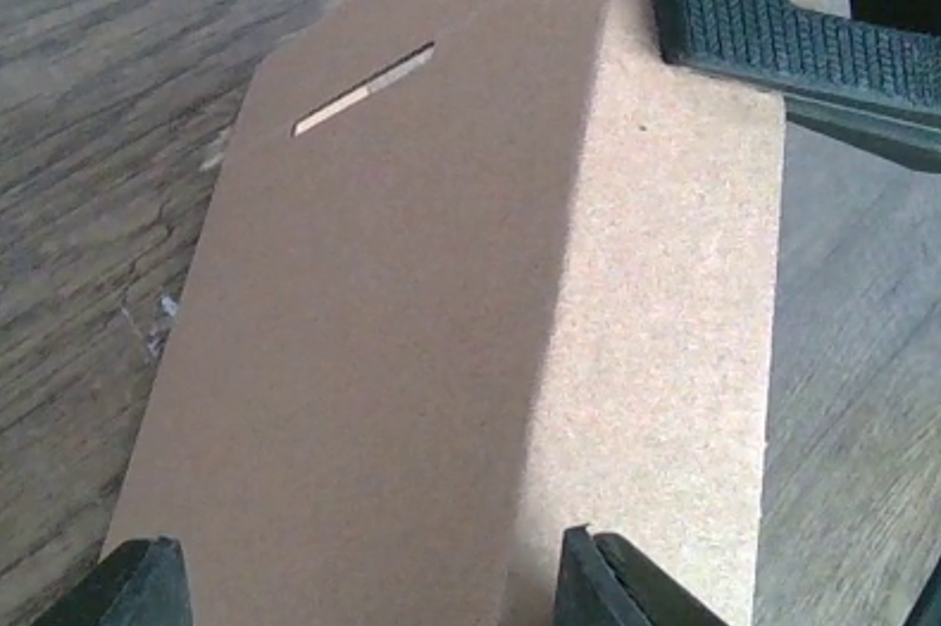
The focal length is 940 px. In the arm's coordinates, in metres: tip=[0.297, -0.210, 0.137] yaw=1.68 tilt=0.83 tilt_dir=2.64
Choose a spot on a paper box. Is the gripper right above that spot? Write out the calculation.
Paper box: pixel (470, 329)
Going straight down, the gripper lands at: (57, 523)
Offset right in the image: about 0.018 m
Offset up in the image: about 0.029 m
Image right, in the arm's axes = (cos(yaw), sin(yaw)) = (cos(1.68), sin(1.68)) = (-0.109, 0.994)
Image up, in the arm's axes = (-sin(yaw), cos(yaw)) = (-0.994, -0.109)
Move = offset right * image right + offset up * image up = 0.018 * (-0.109, 0.994) + 0.029 * (-0.994, -0.109) = (-0.031, 0.015) m
Goal = tip + move = (0.297, -0.210) + (-0.031, 0.015) = (0.266, -0.195) m
Distance to move = sqrt((-0.031)^2 + 0.015^2) = 0.034 m
Lined up (within 0.02 m)? 0.034 >= 0.02, so no
